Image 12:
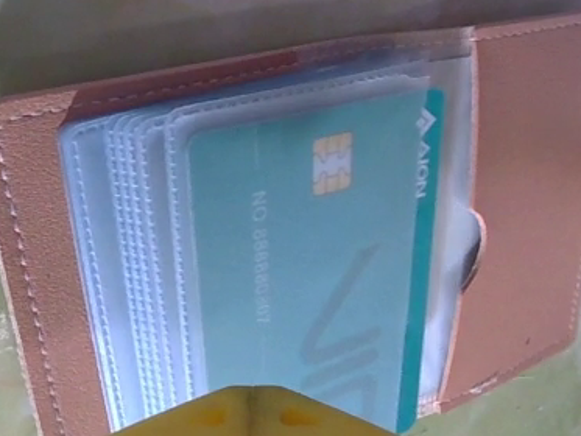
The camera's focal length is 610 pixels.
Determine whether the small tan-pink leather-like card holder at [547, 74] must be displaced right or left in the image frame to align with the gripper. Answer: left
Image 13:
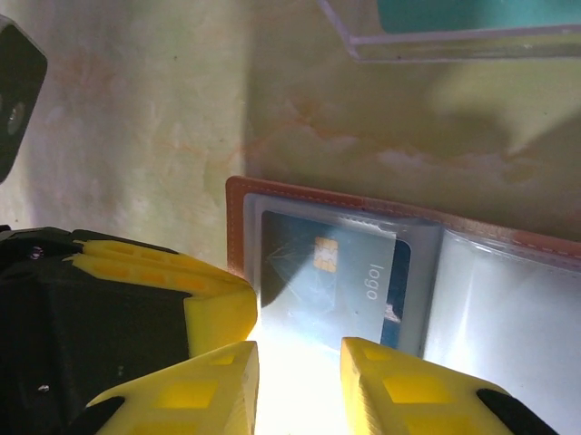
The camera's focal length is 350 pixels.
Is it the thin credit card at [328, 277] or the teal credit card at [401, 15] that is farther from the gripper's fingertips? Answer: teal credit card
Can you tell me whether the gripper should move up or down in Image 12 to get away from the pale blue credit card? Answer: down
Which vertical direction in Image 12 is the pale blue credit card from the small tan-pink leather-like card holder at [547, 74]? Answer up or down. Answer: down
